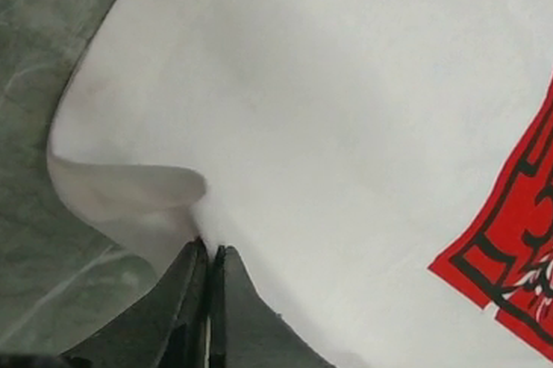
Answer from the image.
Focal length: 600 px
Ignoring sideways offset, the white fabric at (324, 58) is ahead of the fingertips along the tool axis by 9.7 cm.
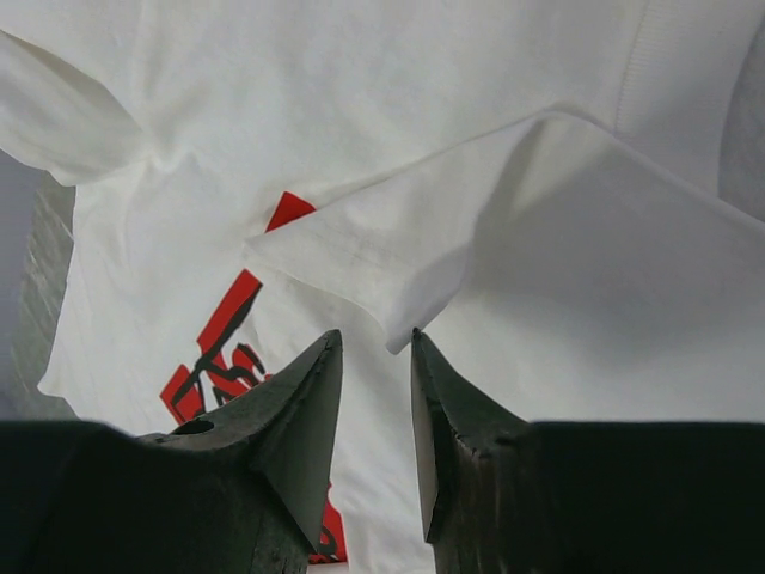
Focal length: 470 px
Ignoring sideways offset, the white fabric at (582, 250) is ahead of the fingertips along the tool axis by 1.4 cm.
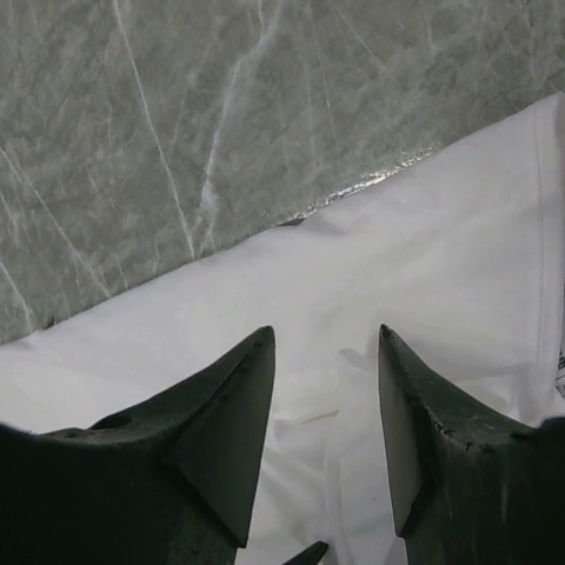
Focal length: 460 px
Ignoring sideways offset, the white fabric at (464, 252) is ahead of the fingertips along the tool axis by 6.5 cm.
